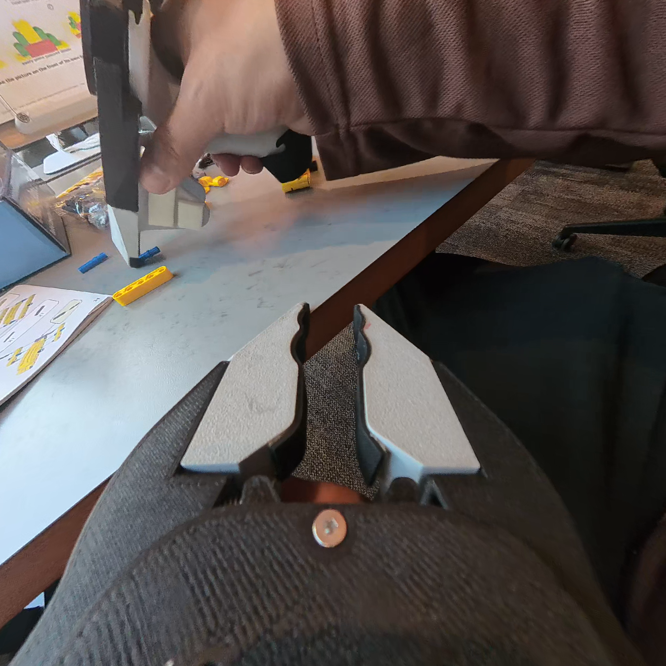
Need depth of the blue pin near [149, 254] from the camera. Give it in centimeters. 22.2
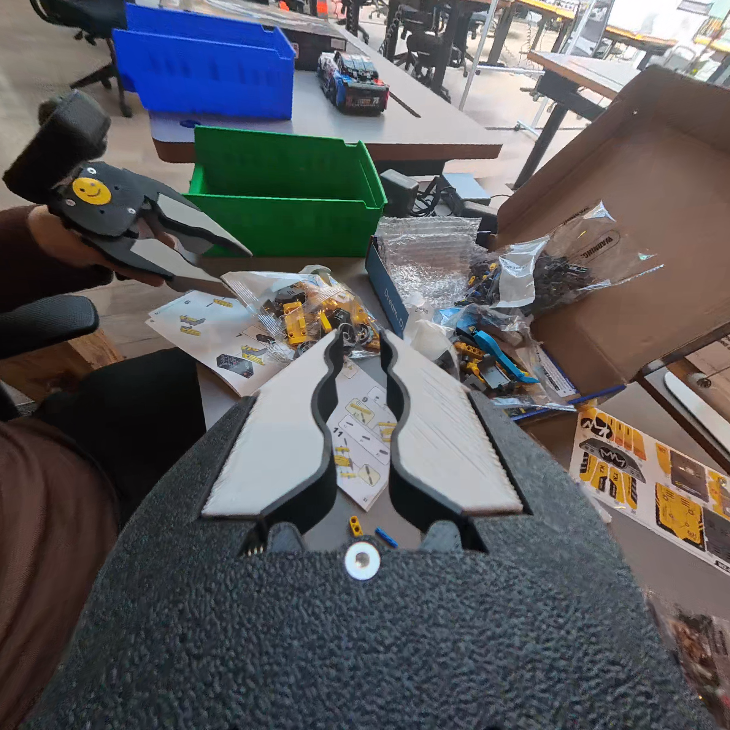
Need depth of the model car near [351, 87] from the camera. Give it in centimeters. 66.8
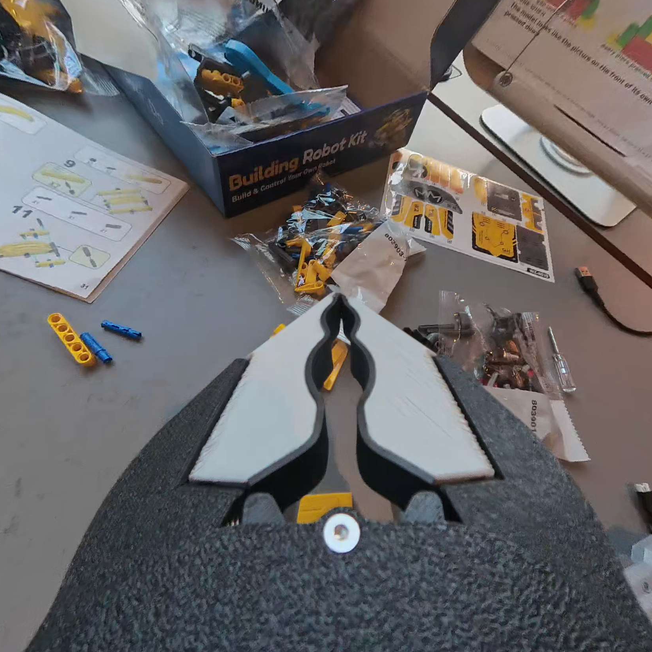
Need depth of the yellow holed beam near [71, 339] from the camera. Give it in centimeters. 20.7
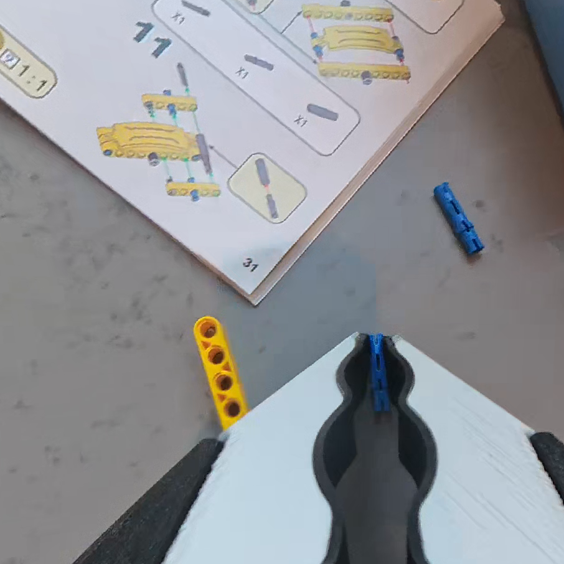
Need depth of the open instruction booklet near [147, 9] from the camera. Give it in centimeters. 18.8
